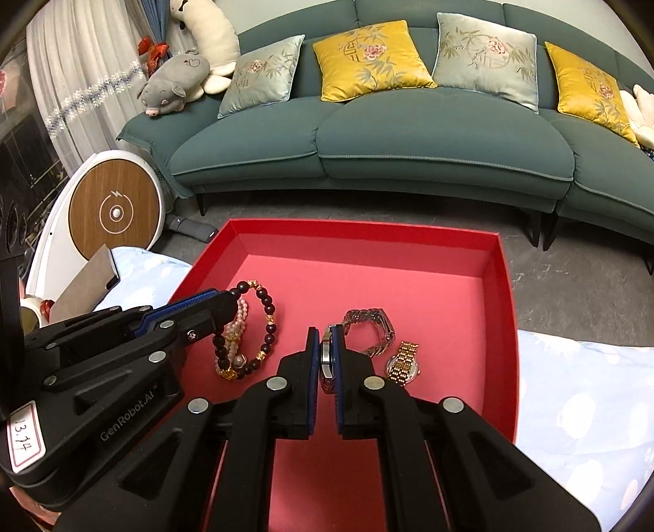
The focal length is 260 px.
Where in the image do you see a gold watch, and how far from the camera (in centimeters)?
(402,363), 15.4 centimeters

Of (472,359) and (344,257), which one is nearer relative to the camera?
(472,359)

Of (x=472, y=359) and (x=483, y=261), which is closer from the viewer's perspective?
(x=472, y=359)

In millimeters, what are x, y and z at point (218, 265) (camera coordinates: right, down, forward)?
(-102, -1, 227)

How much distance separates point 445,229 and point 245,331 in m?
0.178

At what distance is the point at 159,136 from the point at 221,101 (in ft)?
1.268

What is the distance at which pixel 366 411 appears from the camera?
0.070 metres

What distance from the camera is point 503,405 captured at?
0.096 metres

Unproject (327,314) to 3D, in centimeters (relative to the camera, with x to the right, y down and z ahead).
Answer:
(0.0, 3.8, 20.1)

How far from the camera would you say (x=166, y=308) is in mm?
116

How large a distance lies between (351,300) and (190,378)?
0.502 feet

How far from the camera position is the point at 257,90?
876 mm

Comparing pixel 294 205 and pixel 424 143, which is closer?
pixel 424 143

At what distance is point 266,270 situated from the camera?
0.810 feet

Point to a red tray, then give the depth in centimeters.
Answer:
(506, 296), 12.9 centimeters

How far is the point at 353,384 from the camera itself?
8.1 cm

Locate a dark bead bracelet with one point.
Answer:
(269, 325)

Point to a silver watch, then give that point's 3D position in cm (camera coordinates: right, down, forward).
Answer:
(373, 332), at (3.4, 4.9, 18.2)

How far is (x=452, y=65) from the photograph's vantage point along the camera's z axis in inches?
24.70

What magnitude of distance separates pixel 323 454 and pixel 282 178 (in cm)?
75.6

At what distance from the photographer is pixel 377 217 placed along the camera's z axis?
0.884m

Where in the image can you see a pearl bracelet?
[233,330]
